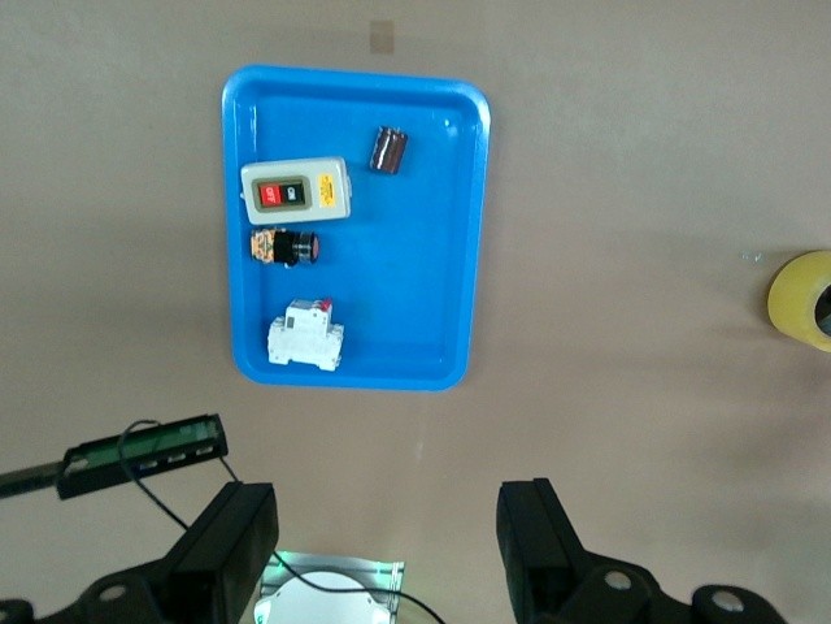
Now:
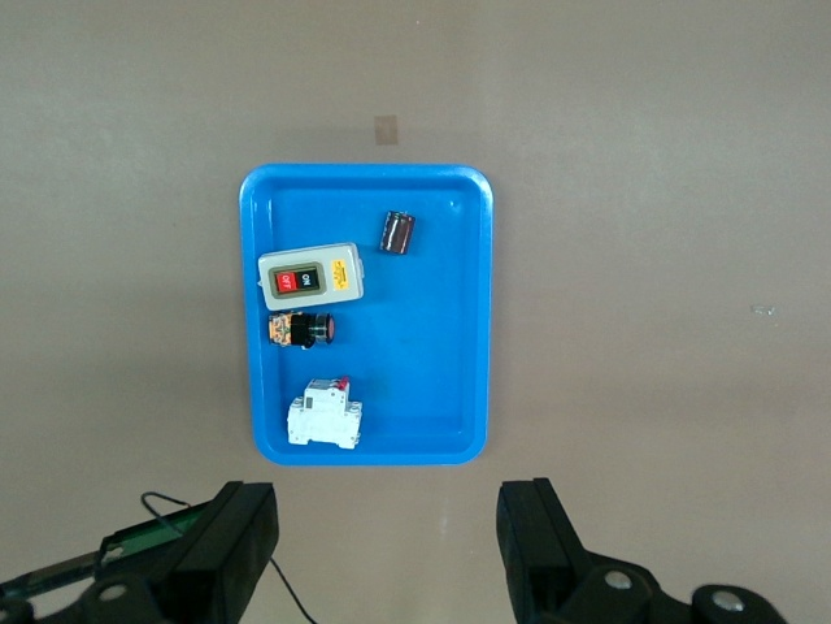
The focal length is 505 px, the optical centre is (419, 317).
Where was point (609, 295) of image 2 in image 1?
[600, 231]
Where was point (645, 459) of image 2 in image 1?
[619, 396]
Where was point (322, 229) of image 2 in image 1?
[310, 142]
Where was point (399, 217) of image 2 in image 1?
[391, 134]
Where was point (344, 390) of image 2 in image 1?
[327, 312]
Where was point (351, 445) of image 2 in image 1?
[331, 367]
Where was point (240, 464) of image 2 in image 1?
[219, 381]
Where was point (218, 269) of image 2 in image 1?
[198, 179]
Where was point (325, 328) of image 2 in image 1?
[309, 246]
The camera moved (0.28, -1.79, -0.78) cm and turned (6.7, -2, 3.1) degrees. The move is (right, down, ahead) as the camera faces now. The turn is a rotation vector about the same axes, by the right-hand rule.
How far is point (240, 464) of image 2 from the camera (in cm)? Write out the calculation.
In image 1: (219, 381)
Lens distortion: small
With the camera's turn undone = (219, 381) rotated by (-6.7, 2, -3.1) degrees = (240, 451)
Parallax in y = 451 − 464 = -13 px
Pixels from centre = 451 − 317 = 134 px
Depth = (focal length × move down − pixels from centre × move ahead) / parallax = (505 × (-1.79) − 134 × (-0.78)) / (-13) = (-903.95 − (-104.52)) / (-13) = -799.43 / (-13) = 61.5 cm
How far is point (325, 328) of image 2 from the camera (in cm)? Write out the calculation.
In image 1: (309, 246)
Lens distortion: small
With the camera's turn undone = (309, 246) rotated by (-6.7, 2, -3.1) degrees = (326, 311)
Parallax in y = 311 − 328 = -17 px
Pixels from centre = 311 − 317 = -6 px
Depth = (focal length × move down − pixels from centre × move ahead) / parallax = (505 × (-1.79) − (-6) × (-0.78)) / (-17) = (-903.95 − 4.68) / (-17) = -908.63 / (-17) = 53.4 cm
